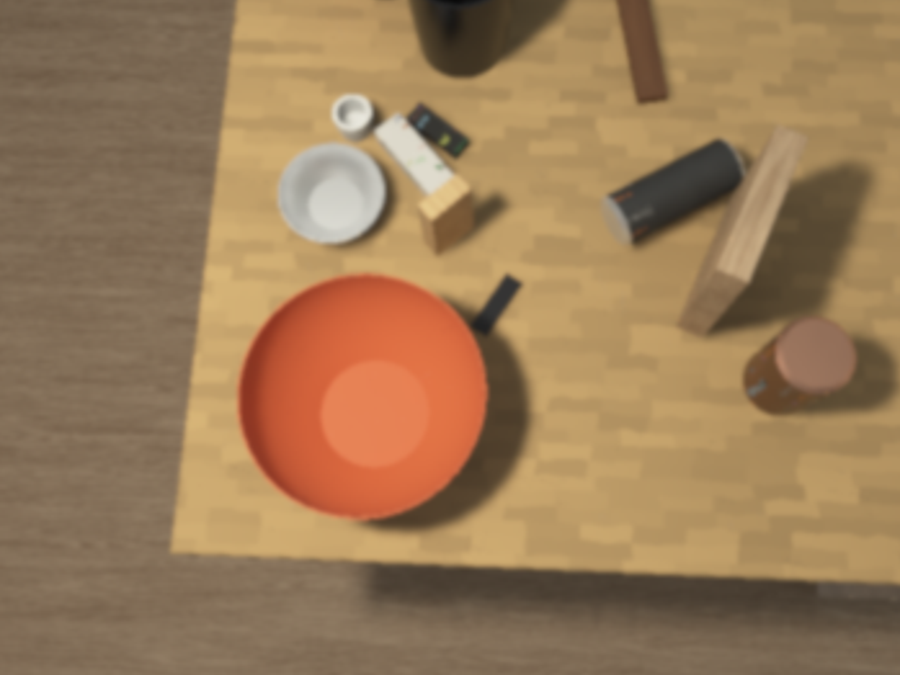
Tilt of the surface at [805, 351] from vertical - 90 deg
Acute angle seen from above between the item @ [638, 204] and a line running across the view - 28 deg
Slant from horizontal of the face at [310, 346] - 57 deg
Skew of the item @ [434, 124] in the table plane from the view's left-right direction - 40 deg
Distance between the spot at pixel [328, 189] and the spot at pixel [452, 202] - 16.7 centimeters
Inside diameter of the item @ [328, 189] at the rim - 9.8 centimeters
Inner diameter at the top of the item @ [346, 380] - 20.4 centimeters
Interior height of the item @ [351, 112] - 2.6 centimeters
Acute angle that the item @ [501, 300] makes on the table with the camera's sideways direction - 56 deg
